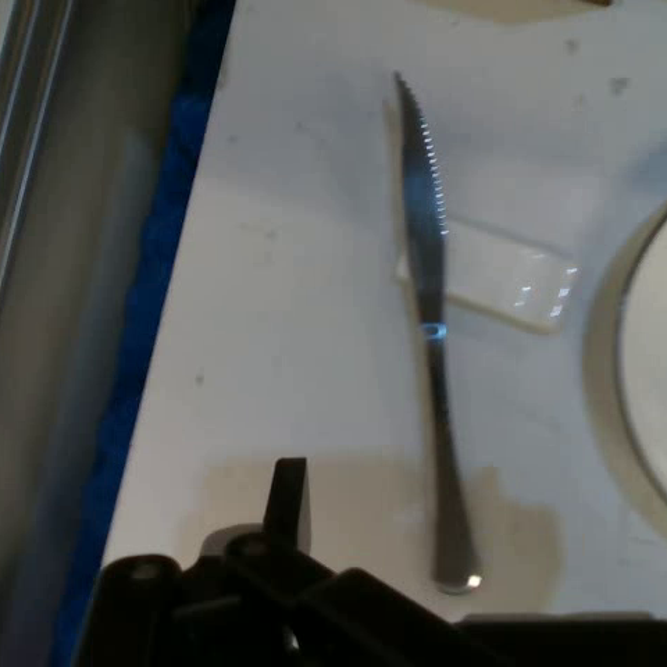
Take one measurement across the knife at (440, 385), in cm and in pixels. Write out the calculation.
Real size ≈ 21.7 cm
Edge pixels: (417, 103), (457, 592)
Size in the image = √((457 − 417)² + (592 − 103)²) = 491 px
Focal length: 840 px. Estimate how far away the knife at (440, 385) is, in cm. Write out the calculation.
Depth = focal length × real size / size in the image = 840 × 21.7 / 491 = 37.1 cm
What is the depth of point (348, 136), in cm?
39.2
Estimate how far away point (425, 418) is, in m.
0.37
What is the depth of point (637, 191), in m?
0.36
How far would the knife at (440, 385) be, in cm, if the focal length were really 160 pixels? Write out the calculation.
Depth = focal length × real size / size in the image = 160 × 21.7 / 491 = 7.1 cm
